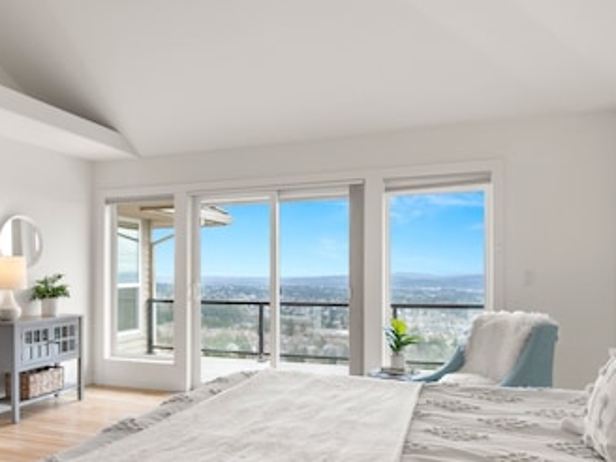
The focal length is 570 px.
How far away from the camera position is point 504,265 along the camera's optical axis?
453 cm

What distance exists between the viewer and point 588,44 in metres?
3.58

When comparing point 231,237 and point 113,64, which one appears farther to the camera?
point 231,237

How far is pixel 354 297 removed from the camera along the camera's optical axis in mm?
4928

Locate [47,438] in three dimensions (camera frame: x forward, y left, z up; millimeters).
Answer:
(3724, 1815, -1445)

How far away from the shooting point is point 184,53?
14.3ft

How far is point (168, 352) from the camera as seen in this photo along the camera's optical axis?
589 cm

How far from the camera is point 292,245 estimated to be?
532 centimetres

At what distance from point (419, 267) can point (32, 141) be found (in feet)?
11.6

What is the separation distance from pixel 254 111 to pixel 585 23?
244 centimetres

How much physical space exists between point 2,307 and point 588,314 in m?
4.48

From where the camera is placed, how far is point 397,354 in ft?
12.8

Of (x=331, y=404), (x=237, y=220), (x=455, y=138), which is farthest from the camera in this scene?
(x=237, y=220)

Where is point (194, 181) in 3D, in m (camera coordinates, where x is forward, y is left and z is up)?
(5.45, 1.10, 0.47)

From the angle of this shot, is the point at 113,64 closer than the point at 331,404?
No

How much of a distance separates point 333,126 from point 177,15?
5.00 feet

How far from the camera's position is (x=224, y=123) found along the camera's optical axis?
500 cm

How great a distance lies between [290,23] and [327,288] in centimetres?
231

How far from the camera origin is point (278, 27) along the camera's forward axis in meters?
4.04

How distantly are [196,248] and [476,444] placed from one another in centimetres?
428

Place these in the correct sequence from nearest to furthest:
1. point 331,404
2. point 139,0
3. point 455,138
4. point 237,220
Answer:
1. point 331,404
2. point 139,0
3. point 455,138
4. point 237,220

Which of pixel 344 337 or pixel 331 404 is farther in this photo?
pixel 344 337

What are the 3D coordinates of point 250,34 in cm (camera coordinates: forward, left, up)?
(413, 42, 137)
